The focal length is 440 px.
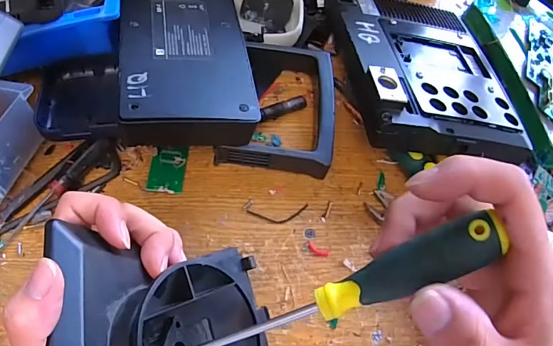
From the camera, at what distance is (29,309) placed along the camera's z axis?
0.157 meters

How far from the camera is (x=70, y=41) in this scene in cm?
32.5

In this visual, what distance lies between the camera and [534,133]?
38.6 cm

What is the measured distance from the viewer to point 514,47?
16.46 inches

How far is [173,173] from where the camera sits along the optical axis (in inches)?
13.39

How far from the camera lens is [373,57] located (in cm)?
34.9

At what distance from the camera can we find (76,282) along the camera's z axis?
185 mm
